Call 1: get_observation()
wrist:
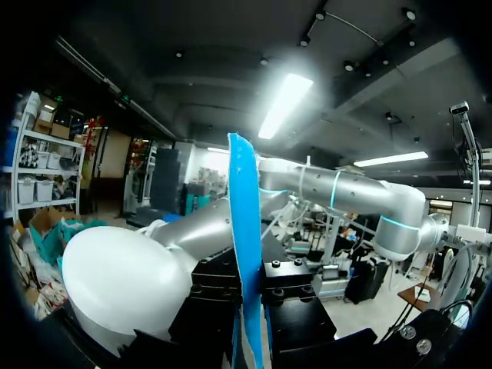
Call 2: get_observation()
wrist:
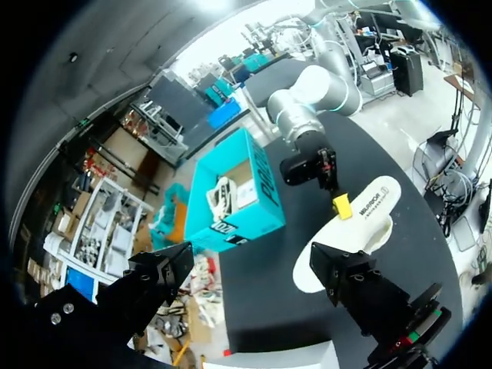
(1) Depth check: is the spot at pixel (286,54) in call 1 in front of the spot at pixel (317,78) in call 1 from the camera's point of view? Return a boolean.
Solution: True
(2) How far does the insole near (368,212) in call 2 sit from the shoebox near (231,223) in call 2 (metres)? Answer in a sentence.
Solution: The segment joining the shoebox near (231,223) in call 2 and the insole near (368,212) in call 2 has a length of 0.33m.
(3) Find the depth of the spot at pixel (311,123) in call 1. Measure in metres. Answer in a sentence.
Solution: From where the picture was taken, the spot at pixel (311,123) in call 1 is about 2.67m away.
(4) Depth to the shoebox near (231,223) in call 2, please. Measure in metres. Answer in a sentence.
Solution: The shoebox near (231,223) in call 2 lies at roughly 0.43m from the camera.
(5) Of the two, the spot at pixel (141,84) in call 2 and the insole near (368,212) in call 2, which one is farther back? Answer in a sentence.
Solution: In terms of distance to the camera, between the spot at pixel (141,84) in call 2 and the insole near (368,212) in call 2 the larger belongs to the spot at pixel (141,84) in call 2.
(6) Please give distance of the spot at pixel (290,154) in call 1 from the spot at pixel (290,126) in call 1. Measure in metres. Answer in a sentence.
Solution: A straight line from the spot at pixel (290,154) in call 1 to the spot at pixel (290,126) in call 1 would be 1.25m long.
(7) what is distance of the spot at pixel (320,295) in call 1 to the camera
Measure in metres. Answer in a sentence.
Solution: The camera sees the spot at pixel (320,295) in call 1 at a depth of 1.50m.
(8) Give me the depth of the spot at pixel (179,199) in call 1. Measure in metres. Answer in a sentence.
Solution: Along the camera's viewing axis, the spot at pixel (179,199) in call 1 is 1.92m out.
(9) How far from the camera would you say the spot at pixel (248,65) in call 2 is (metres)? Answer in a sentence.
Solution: Along the camera's viewing axis, the spot at pixel (248,65) in call 2 is 2.11m out.
